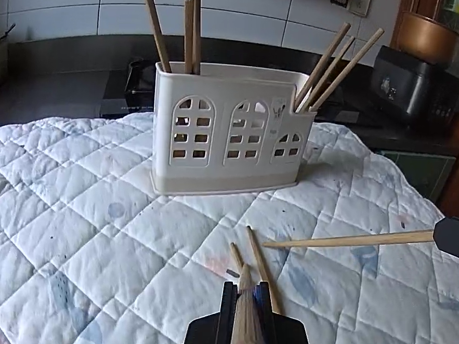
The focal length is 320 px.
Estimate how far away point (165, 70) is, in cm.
28.5
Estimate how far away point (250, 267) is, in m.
0.295
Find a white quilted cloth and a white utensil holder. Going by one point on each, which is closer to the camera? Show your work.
White quilted cloth: pixel (51, 267), depth: about 24.8 cm
White utensil holder: pixel (227, 128), depth: about 34.1 cm
Comparison: 24.8 < 34.1
Answer: white quilted cloth
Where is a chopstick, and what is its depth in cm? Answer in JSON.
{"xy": [153, 13], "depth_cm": 22.8}
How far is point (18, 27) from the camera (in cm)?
71.6
